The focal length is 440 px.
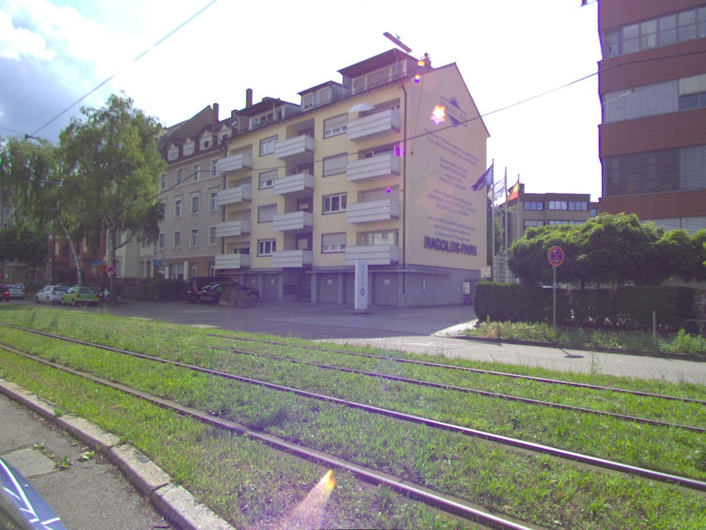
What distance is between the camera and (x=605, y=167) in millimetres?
28718

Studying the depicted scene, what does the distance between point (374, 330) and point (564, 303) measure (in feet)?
23.3

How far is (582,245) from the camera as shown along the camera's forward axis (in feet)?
50.5

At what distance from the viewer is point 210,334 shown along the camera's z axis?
13361 millimetres

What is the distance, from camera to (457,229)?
33.1m

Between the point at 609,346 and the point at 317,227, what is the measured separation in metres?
23.9

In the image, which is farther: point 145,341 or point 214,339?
point 214,339

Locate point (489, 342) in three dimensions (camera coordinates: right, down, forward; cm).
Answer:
(428, 236, 1369)

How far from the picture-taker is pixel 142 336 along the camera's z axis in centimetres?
1192

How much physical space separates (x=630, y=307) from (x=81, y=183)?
119ft

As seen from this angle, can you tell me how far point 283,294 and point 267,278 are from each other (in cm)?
264

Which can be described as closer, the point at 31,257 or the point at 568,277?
the point at 568,277

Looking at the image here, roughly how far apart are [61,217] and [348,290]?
2257 centimetres

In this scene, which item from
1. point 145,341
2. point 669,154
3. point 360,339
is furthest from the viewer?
point 669,154

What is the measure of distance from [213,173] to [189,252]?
7.99 m

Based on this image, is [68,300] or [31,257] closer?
[68,300]

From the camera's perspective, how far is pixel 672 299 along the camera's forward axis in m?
14.1

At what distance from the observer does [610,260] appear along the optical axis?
1453cm

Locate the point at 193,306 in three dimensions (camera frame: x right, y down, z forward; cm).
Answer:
(-1179, 296, 3298)

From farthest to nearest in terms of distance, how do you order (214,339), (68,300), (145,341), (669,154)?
1. (68,300)
2. (669,154)
3. (214,339)
4. (145,341)

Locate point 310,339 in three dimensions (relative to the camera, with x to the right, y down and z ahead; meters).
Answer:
(-1.29, 2.19, 13.38)

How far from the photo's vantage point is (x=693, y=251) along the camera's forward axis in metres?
14.0

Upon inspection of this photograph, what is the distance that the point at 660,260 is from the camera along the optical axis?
47.5 ft
